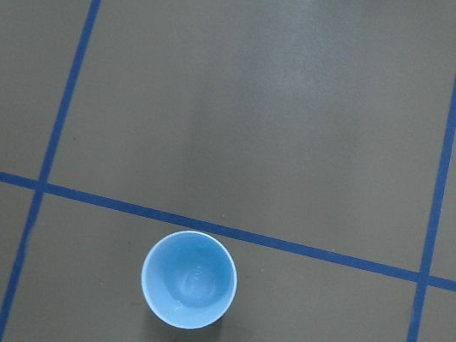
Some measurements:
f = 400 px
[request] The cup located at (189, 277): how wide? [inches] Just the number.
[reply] 3.4
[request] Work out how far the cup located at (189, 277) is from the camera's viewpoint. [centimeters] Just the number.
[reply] 38.8
